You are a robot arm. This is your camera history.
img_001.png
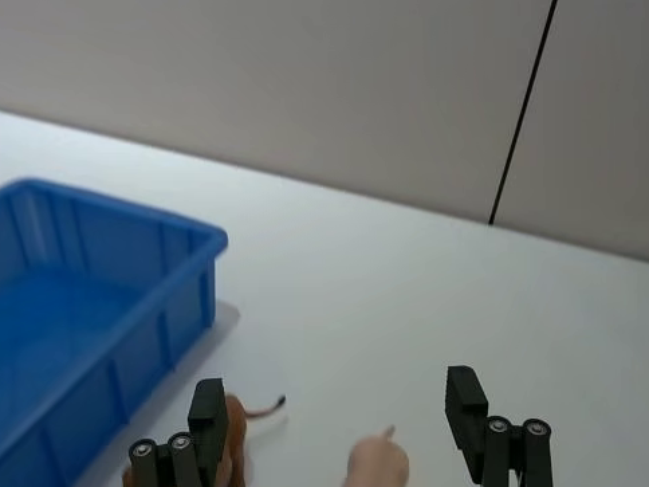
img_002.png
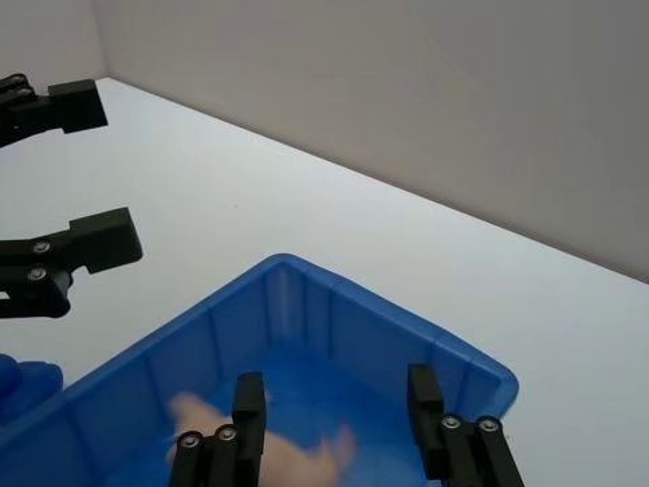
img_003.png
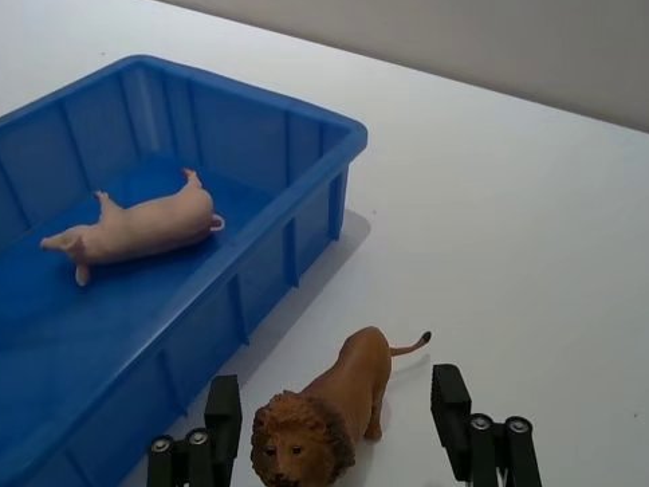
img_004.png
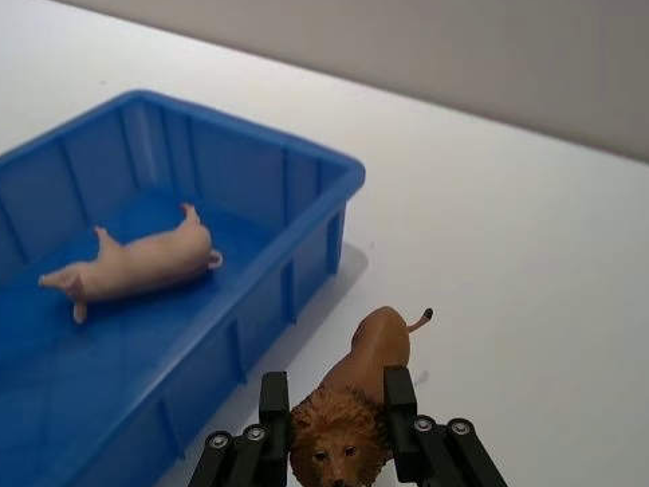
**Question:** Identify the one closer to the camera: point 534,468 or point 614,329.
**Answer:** Looks like point 534,468.

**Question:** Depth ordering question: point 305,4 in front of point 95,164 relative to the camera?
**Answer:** No

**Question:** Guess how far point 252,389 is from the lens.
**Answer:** Roughly 10.1 inches.

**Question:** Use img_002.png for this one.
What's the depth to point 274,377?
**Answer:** Approximately 13.8 inches.

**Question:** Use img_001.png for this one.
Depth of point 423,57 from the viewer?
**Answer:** Looks like 21.4 inches.

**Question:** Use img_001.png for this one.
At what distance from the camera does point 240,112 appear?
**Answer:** I'd estimate 24.1 inches.

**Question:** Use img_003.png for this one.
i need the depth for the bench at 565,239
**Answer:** The bench at 565,239 sits about 13.1 inches away.

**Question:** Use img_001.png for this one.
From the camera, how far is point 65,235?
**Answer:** Estimated at 15.4 inches.

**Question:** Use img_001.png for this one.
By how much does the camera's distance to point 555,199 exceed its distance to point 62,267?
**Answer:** Close to 6.3 inches.

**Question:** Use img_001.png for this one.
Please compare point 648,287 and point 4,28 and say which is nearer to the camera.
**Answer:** Closer: point 648,287

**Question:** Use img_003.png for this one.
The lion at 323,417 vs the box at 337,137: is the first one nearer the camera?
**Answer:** Yes

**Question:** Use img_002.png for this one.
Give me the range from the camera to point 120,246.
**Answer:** About 6.4 inches.

